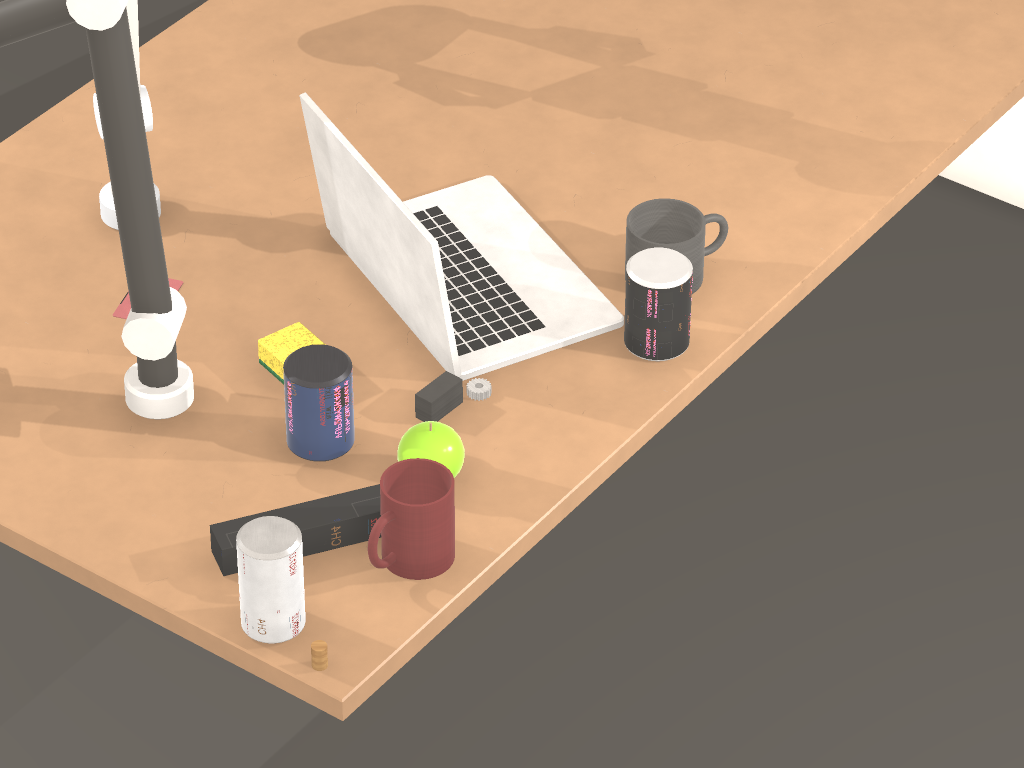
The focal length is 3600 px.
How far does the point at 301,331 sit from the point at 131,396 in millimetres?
211

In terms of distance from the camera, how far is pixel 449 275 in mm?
4142

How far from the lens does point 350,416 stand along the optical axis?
3.887 meters

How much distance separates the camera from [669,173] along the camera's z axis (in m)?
4.323

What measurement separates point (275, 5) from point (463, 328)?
729mm

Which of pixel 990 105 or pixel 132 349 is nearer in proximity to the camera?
pixel 132 349

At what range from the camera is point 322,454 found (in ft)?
12.766

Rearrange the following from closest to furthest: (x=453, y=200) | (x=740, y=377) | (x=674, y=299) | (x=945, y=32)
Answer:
(x=674, y=299) < (x=453, y=200) < (x=945, y=32) < (x=740, y=377)

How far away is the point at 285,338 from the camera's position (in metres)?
4.016

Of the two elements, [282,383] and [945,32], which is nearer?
[282,383]

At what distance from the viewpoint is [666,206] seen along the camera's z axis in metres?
4.152

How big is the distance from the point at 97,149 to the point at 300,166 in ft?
0.818

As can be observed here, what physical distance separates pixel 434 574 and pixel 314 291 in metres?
0.511

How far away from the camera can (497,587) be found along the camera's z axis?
15.420ft

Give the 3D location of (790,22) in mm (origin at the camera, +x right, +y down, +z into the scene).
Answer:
(354, -460, 4581)

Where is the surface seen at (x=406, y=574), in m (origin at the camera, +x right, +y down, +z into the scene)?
(-0.110, 0.198, 3.752)

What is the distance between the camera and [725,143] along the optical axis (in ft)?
14.344
